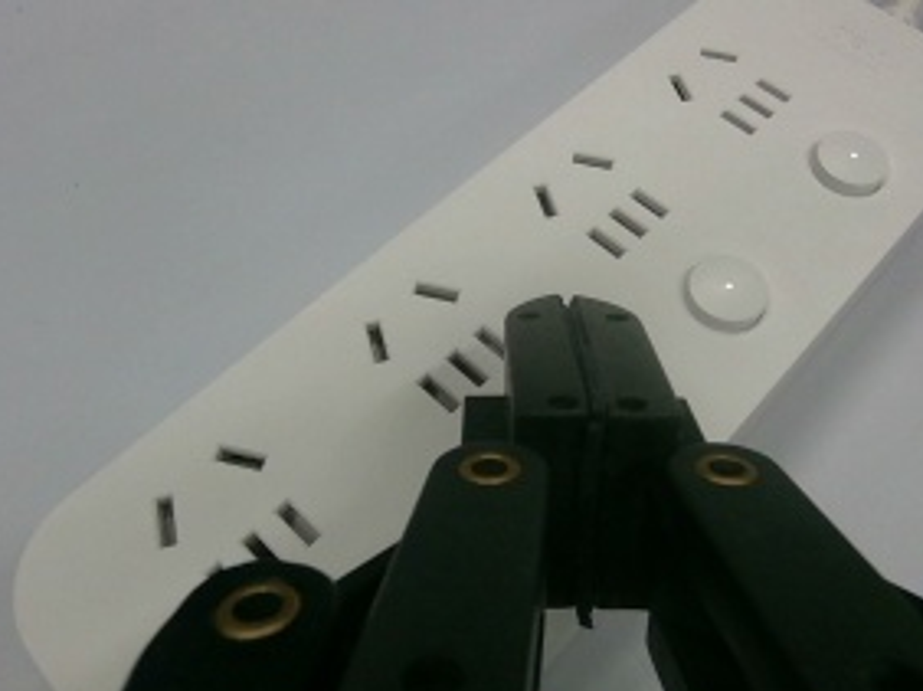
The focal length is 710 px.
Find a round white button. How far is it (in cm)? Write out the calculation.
Location: (846, 155)
Endpoints: (813, 163), (885, 163)
Span in the image = 885 - 813 = 72 px
True span ≈ 1.5 cm
Depth = focal length · true span / span in the image = 710 · 1.5 / 72 = 14.8 cm
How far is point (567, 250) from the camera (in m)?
0.13
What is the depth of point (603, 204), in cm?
13.6
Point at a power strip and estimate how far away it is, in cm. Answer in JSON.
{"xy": [718, 188], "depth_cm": 13.9}
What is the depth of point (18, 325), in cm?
15.5
